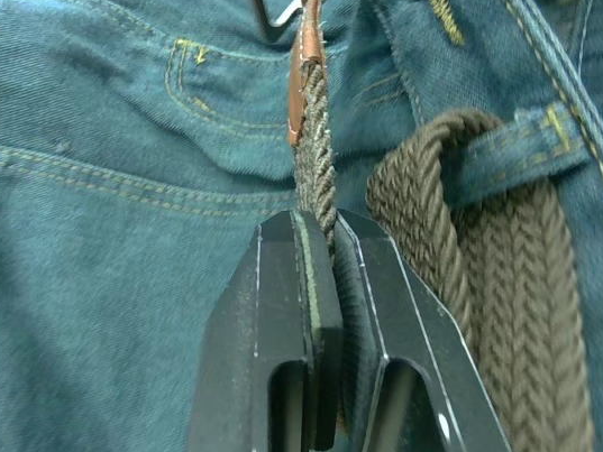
The z-distance from the camera to the point at column 143, row 293 is 0.14m.
The distance between the lens and the point at column 456, row 143 is 0.10m.
From the lens, the point at column 216, row 243 is about 0.15m away.
The point at column 325, row 335 sits 0.06m from the camera.
The distance from the camera to the point at column 199, row 400 is 0.06m.
Measured from the camera, the closer of the point at column 358, row 240 and the point at column 155, row 166 is the point at column 358, row 240.
The point at column 199, row 400 and the point at column 358, row 240 sit about 0.03m from each other.
